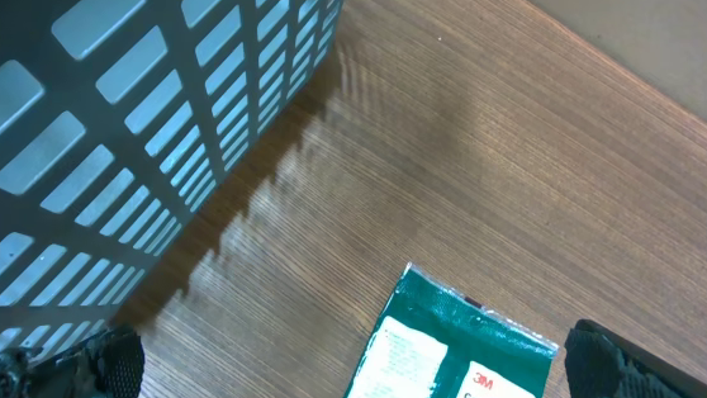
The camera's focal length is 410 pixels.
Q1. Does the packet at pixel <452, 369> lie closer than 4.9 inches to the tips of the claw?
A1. No

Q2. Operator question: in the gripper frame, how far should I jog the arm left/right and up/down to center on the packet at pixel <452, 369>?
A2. Right 2.8 inches / down 6.8 inches

